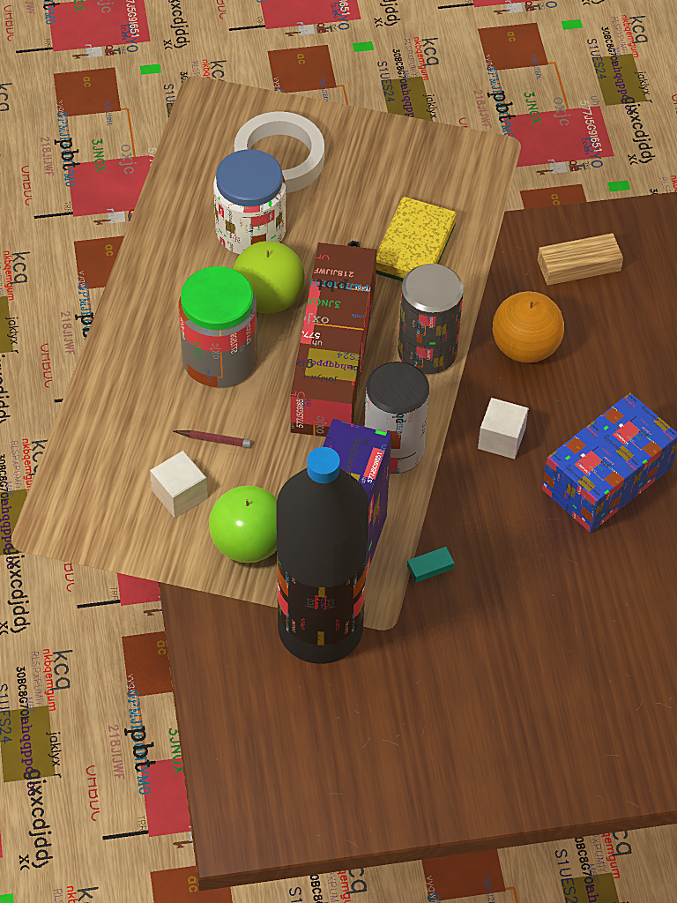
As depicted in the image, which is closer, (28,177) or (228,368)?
(228,368)

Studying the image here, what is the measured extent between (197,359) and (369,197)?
33.4cm

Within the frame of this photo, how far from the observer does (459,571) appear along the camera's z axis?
2.427 meters

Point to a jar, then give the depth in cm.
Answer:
(249, 199), 257.0 cm

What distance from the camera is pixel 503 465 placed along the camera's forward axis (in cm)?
250.2

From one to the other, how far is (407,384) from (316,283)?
0.667 ft

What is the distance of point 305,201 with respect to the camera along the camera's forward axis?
2700 mm

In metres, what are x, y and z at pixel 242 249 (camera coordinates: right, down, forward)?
(-0.109, -0.230, 2.638)

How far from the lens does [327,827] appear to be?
2265 mm

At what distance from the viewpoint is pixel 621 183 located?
362.4cm

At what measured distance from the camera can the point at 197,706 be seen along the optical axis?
91.94 inches

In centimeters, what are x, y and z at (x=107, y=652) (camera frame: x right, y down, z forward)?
(-31.3, 27.4, 315.2)

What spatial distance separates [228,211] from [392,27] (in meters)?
1.299

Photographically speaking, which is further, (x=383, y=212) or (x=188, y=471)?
(x=383, y=212)

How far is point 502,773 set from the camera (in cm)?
230.0

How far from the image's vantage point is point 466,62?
12.337 feet

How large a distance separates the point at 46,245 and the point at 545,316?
4.023 ft

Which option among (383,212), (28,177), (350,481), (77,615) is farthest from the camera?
(28,177)
